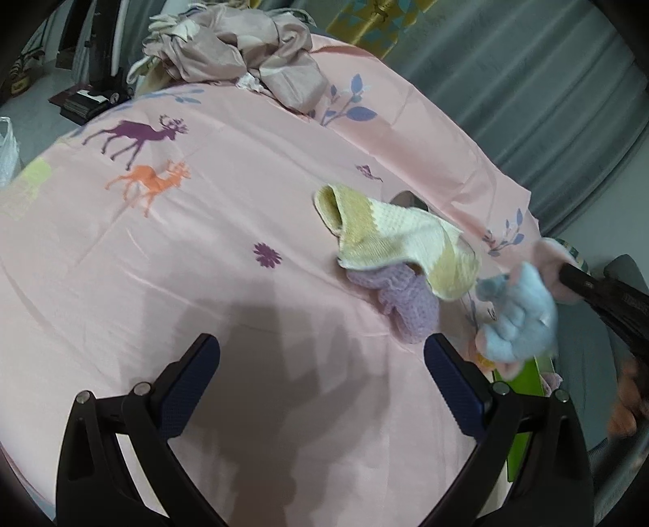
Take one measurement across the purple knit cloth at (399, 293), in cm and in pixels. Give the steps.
True size ≈ 4.7 cm
Endpoints: (381, 310), (422, 274)
Size in the image = √((422 − 381)² + (310 − 274)²) = 55 px
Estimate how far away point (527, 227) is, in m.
0.585
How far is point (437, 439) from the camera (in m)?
0.179
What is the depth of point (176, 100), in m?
0.240
